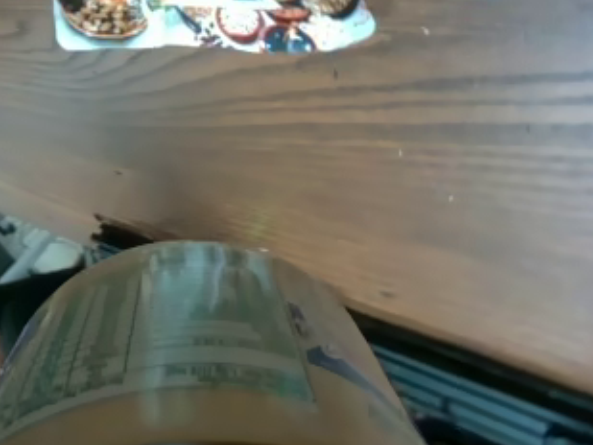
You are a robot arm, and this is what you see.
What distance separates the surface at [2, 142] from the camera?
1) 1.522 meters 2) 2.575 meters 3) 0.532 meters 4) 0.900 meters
3) 0.532 meters
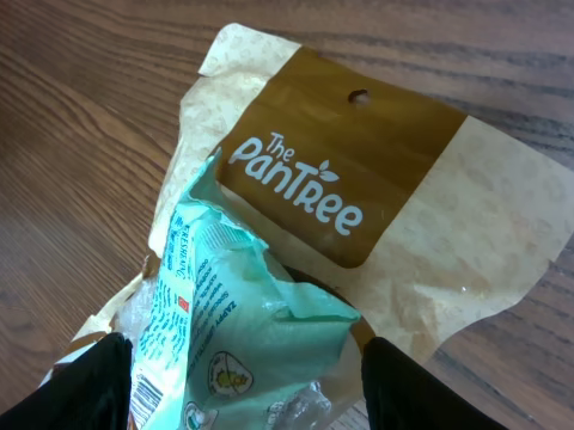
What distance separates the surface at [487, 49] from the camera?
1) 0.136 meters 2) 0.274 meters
1) 0.136 meters
